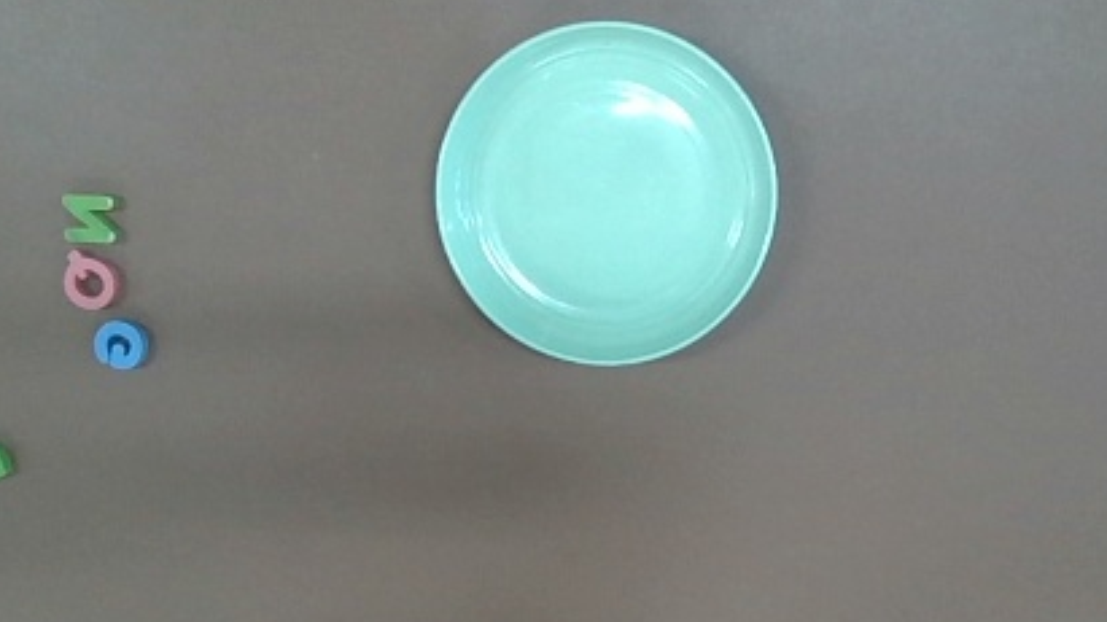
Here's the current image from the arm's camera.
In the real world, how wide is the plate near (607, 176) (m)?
0.197 m.
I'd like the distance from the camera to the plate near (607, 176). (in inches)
24.5 in.
